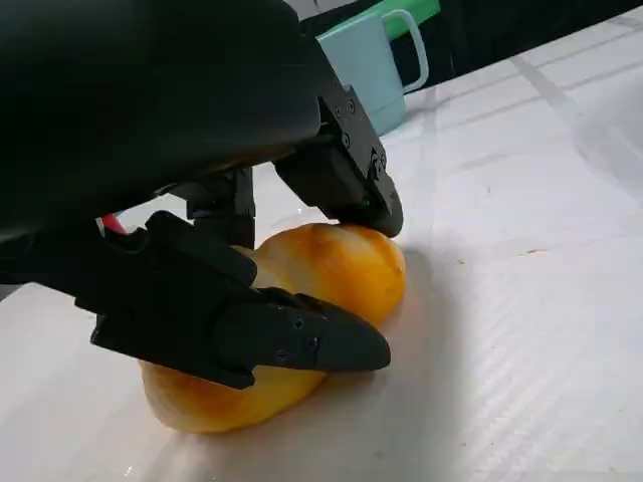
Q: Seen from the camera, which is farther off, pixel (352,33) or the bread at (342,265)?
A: Pixel (352,33).
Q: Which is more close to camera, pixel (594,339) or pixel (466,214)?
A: Pixel (594,339).
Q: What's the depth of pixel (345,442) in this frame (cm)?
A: ~11.3 centimeters.
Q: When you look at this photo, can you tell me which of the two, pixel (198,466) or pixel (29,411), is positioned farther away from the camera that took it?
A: Pixel (29,411).
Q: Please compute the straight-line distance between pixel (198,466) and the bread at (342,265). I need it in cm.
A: ~8.1 centimeters.
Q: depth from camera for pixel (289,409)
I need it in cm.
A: ~13.3 centimeters.
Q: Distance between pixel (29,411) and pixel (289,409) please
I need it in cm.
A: ~16.9 centimeters.
